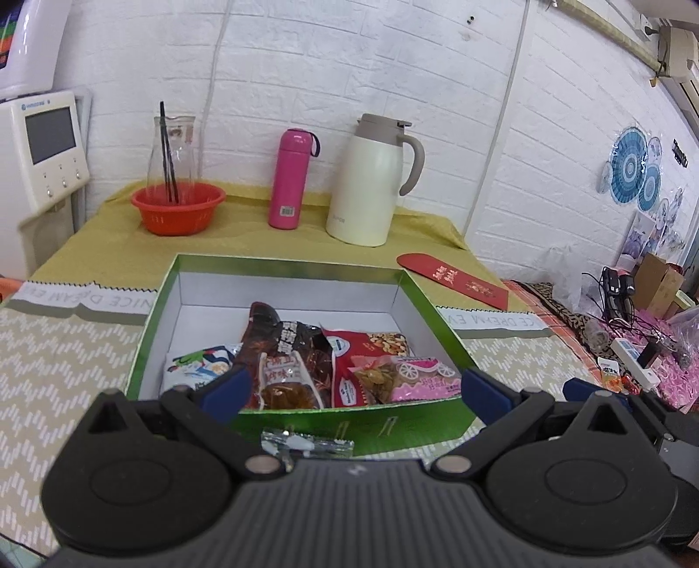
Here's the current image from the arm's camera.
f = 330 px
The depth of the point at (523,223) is 86.4 centimetres.
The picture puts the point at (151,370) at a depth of 22.0 centimetres.
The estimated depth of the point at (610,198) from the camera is 89.5 centimetres.
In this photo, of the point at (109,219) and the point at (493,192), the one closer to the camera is the point at (109,219).
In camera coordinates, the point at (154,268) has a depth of 40.1 centimetres.
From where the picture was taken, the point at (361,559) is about 3.6 centimetres away.
